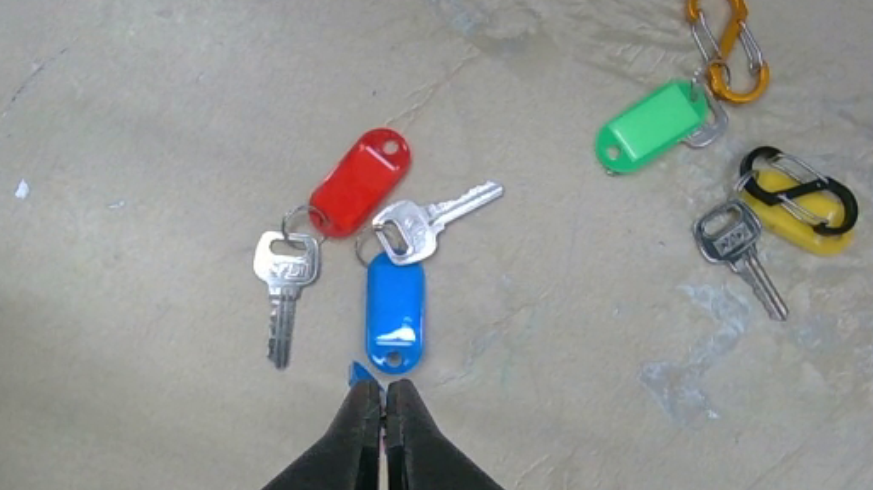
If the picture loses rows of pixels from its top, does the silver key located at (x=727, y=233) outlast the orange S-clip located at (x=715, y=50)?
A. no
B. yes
B

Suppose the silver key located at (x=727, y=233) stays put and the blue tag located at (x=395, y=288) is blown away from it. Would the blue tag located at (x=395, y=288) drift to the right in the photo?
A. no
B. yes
A

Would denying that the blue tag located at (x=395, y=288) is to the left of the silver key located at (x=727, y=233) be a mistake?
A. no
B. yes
B

